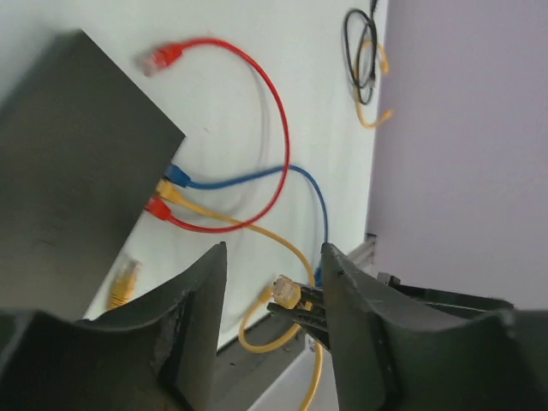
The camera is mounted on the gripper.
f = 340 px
Ignore everything else; how wide is the red plug at 166,55, in cm? Just the number.
=> 1.6
